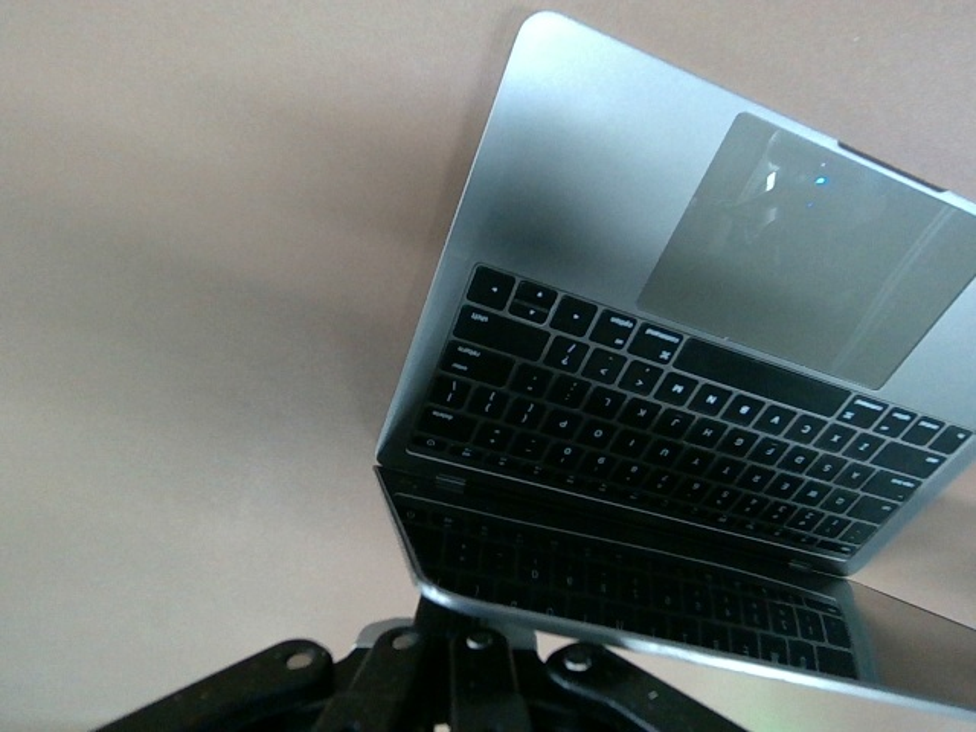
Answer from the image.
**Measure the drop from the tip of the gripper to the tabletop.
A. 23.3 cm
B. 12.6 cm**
B

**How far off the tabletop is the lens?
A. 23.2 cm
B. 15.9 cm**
A

